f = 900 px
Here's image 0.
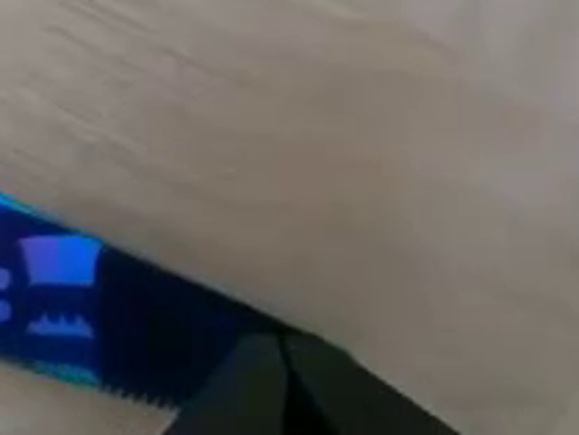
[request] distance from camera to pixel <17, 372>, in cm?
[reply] 10.5 centimeters
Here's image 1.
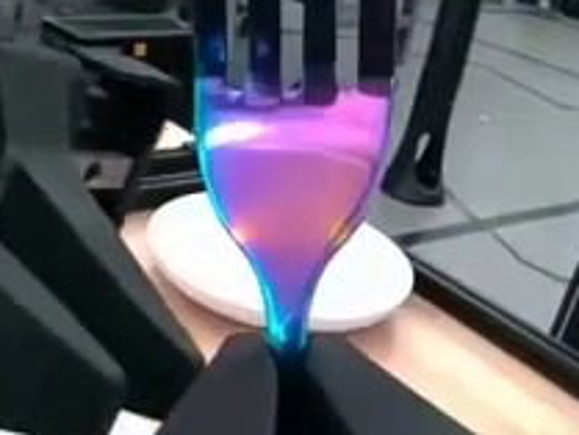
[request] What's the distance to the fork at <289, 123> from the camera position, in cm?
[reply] 10.3 centimeters
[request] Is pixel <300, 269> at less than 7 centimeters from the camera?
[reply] no
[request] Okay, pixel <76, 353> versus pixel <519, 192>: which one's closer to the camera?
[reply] pixel <76, 353>
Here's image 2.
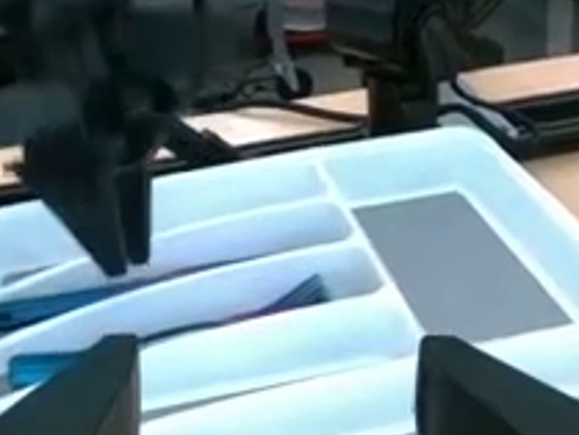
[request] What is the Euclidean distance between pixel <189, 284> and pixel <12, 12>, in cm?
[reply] 21.0 centimeters
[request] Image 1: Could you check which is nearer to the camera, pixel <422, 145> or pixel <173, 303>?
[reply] pixel <173, 303>
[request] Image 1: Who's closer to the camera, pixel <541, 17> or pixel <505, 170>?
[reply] pixel <505, 170>
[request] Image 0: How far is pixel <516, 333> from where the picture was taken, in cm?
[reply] 10.7 centimeters
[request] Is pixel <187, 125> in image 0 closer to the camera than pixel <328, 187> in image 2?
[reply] yes
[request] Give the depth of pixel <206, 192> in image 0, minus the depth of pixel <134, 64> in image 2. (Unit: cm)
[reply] -32.3 centimeters
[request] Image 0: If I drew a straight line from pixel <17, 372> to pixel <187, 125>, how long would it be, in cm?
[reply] 3.6 centimeters
